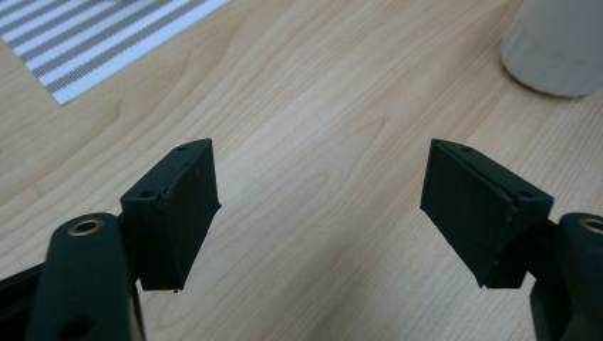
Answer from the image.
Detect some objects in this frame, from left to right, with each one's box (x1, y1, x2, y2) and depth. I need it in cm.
- striped cloth: [0, 0, 228, 105]; 22.4 cm
- white ceramic cup: [501, 0, 603, 97]; 15.8 cm

